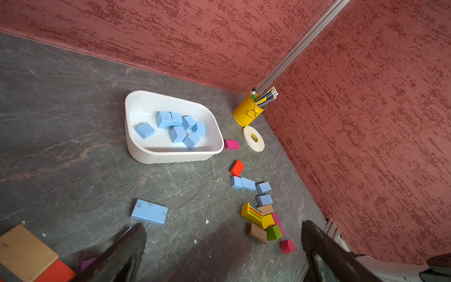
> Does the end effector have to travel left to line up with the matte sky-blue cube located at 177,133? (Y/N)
Y
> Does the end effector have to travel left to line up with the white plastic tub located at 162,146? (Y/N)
Y
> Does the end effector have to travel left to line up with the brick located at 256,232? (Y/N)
N
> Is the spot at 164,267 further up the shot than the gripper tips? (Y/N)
N.
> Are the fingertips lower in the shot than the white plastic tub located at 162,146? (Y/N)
Y.
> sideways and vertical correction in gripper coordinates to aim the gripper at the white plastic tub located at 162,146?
The in-plane displacement from the gripper axis to the white plastic tub located at 162,146 amounts to 155 mm left and 106 mm down.
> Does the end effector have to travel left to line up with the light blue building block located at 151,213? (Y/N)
Y
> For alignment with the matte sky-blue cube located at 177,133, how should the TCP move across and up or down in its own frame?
The in-plane displacement from the gripper axis to the matte sky-blue cube located at 177,133 amounts to 119 mm left and 85 mm down.
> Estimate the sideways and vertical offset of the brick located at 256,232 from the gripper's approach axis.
The alignment correction needed for the brick located at 256,232 in the gripper frame is 87 mm right and 311 mm down.
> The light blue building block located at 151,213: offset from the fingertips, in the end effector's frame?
The fingertips will meet the light blue building block located at 151,213 after a gripper-frame move of 136 mm left, 161 mm down and 145 mm forward.
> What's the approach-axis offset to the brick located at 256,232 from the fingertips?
For the fingertips to be even with the brick located at 256,232, the arm must advance 211 mm.
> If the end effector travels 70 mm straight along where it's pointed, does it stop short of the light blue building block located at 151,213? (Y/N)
Y
